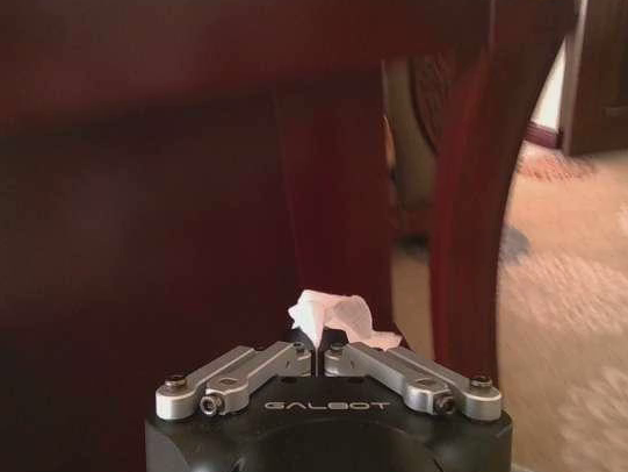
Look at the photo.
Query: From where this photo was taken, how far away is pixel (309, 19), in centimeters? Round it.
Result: 29
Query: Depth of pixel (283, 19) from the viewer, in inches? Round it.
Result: 11
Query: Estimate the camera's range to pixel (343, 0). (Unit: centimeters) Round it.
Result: 29
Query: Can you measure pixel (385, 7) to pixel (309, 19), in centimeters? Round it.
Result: 5
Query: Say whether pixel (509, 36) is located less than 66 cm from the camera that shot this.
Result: Yes.
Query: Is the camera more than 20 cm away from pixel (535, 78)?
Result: Yes.
